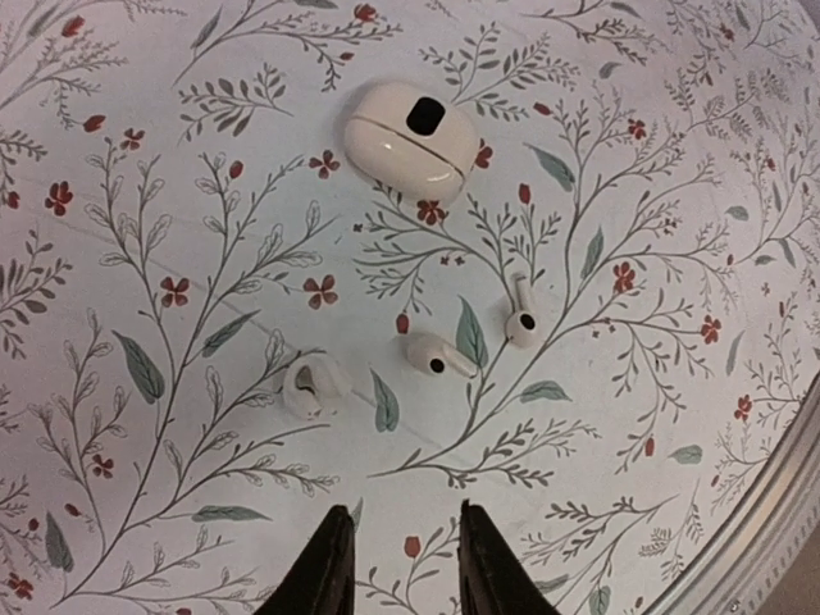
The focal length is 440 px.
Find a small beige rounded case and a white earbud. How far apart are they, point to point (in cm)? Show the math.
Small beige rounded case: at (408, 137), depth ≈ 16.1 cm
White earbud: at (431, 355), depth ≈ 16.4 cm
Gap in the image plane ≈ 8.4 cm
Depth gap = 16.4 - 16.1 = 0.3 cm
Distance = sqrt(gap in the image plane^2 + depth gap^2) = sqrt(8.4^2 + 0.3^2) = 8.4 cm
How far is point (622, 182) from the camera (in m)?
0.205
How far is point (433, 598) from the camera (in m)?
0.174
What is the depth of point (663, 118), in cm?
21.6
